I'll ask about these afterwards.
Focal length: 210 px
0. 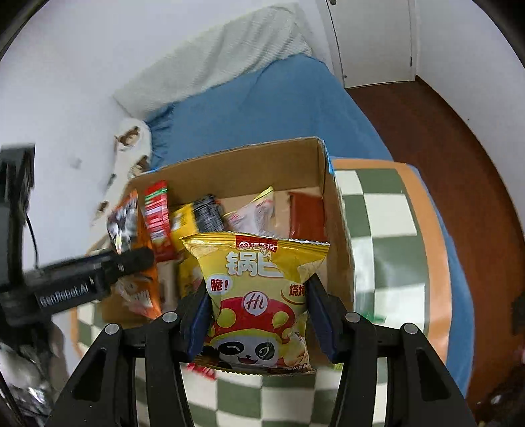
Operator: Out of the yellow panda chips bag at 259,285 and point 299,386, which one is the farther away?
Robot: point 299,386
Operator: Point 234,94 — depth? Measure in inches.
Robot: 43.5
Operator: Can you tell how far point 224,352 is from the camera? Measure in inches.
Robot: 3.5
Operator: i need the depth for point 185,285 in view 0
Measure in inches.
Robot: 11.2
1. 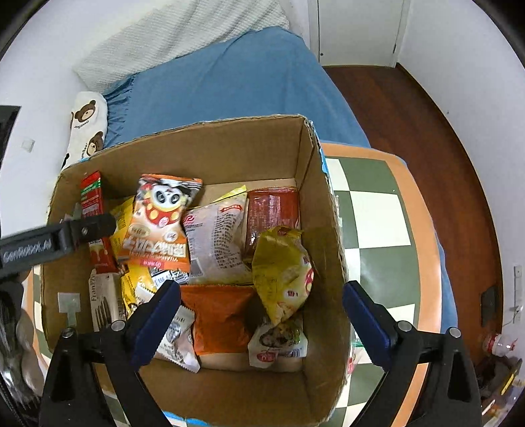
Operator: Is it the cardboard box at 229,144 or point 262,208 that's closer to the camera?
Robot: cardboard box at 229,144
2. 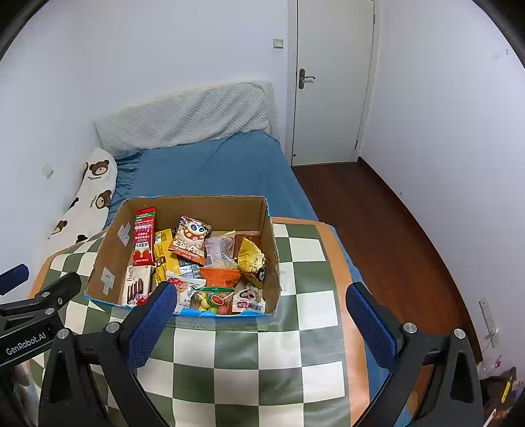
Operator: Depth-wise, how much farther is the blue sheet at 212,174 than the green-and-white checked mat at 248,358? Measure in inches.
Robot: 35.6
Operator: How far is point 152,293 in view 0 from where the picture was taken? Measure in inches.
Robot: 7.6
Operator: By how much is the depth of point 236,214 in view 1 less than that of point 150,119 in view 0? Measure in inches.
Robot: 44.0
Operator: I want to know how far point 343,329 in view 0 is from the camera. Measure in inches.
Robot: 2.7
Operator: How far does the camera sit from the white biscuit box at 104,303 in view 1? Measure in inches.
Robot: 7.5
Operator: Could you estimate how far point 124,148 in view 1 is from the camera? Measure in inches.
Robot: 6.8
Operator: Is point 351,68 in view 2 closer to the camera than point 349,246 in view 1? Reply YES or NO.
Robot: NO
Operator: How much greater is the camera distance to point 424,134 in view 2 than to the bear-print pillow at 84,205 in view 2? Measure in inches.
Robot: 8.8
